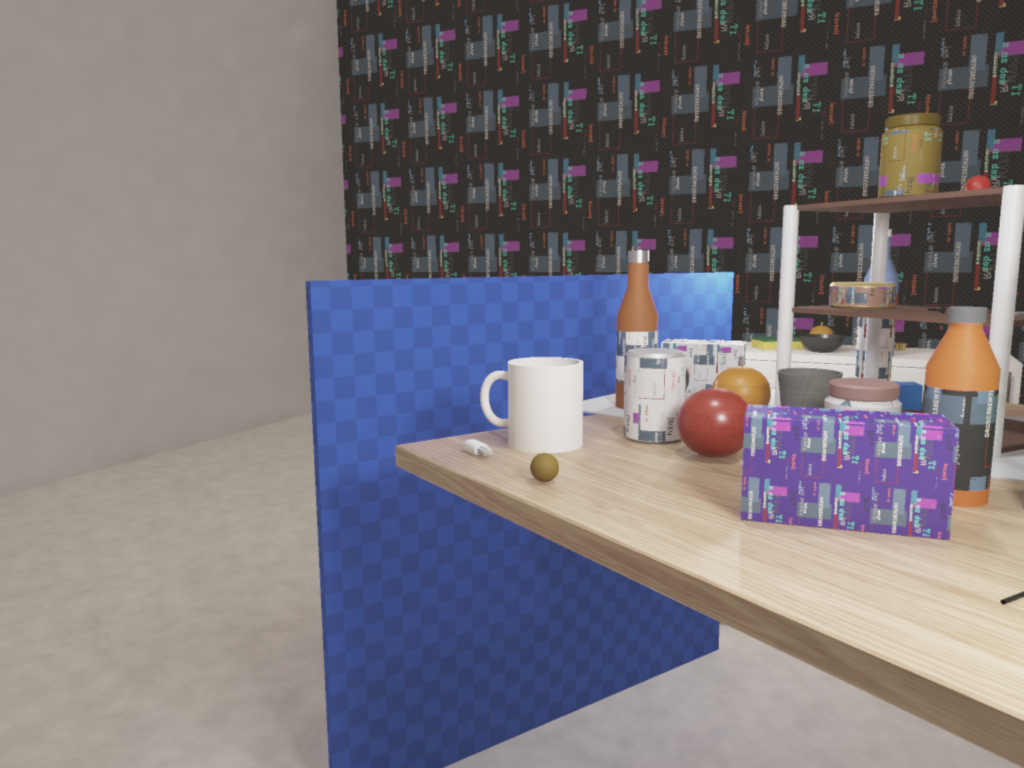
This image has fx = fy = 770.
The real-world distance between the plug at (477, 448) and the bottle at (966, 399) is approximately 48.4 cm.
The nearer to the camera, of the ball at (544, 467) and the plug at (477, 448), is the ball.
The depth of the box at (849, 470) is 61.8 cm.
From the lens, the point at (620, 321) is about 111.7 cm away.
